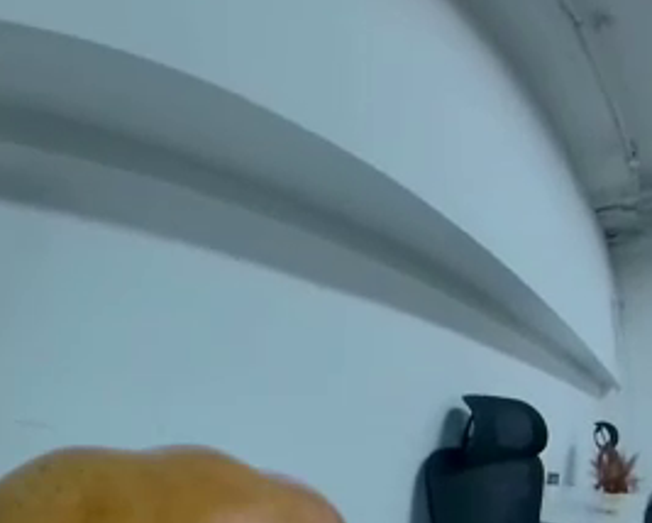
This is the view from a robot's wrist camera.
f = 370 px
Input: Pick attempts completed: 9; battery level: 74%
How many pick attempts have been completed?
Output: 9 attempts
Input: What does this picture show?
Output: A tilted, distorted view of a pale wall with a long grey strip running across it, a black chair and a reddish plant near the right side, and a rounded orange-brown object at the bottom left.
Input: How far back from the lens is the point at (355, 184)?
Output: It's 0.70 m away.
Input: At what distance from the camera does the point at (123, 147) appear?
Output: It's roughly 0.50 m from the lens.
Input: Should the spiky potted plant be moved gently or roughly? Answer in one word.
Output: Gently
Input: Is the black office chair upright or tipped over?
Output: Upright
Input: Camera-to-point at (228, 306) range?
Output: 0.55 m.
